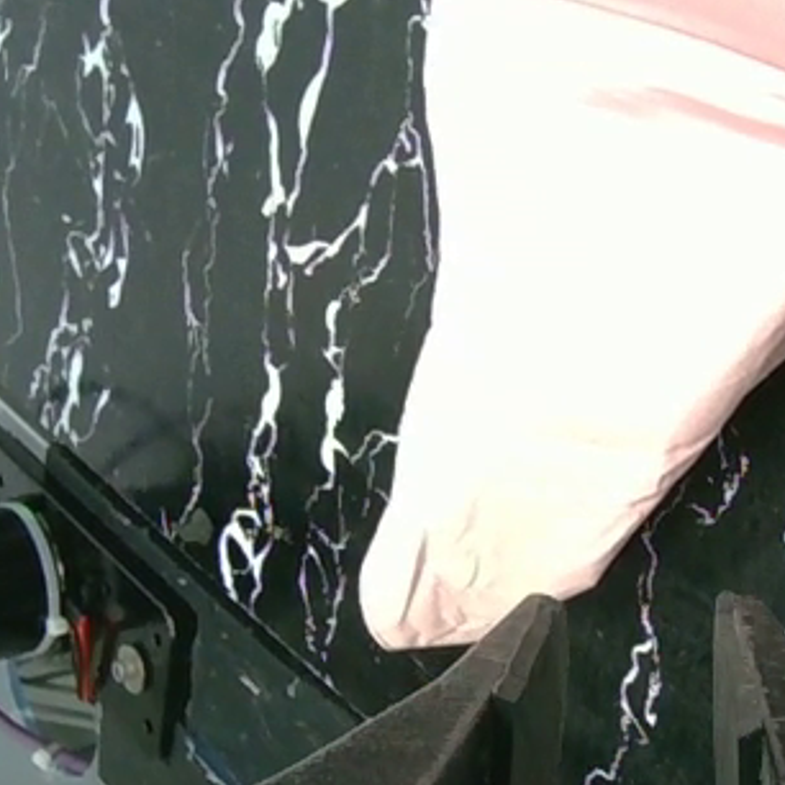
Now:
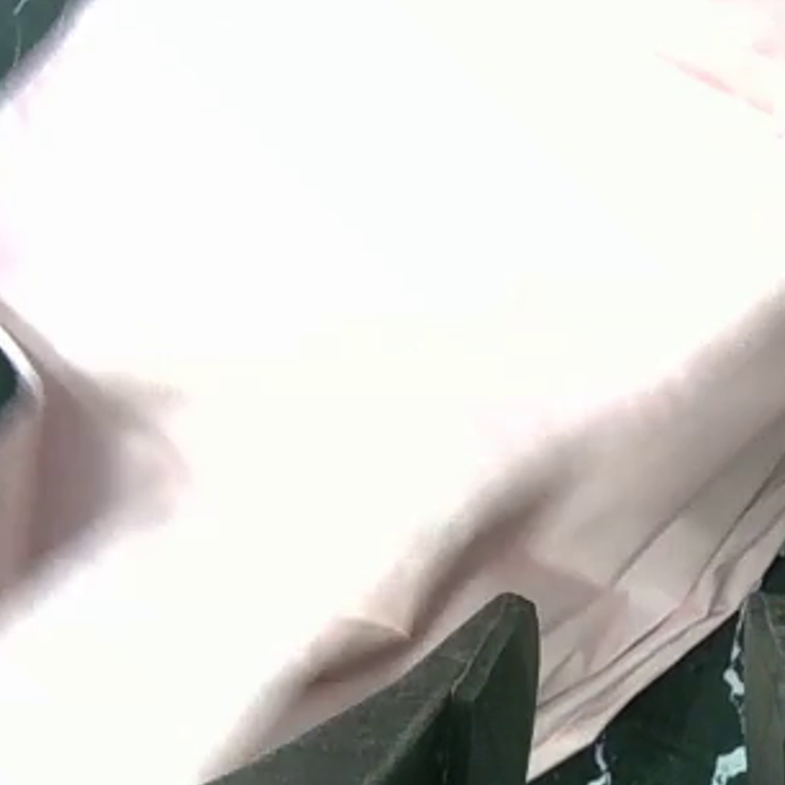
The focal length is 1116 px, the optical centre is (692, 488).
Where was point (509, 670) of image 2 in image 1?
on the gripper
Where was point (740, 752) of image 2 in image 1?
out of view
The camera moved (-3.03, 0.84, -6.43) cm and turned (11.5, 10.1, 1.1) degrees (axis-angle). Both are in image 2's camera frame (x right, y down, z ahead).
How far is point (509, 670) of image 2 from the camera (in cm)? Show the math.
Match in image 1: it moves with the camera, so can't triangulate
Depth by eye ≈ 13.5 cm
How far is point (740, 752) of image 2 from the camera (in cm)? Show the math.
Match in image 1: out of view, so can't triangulate
Depth by eye ≈ 29.6 cm
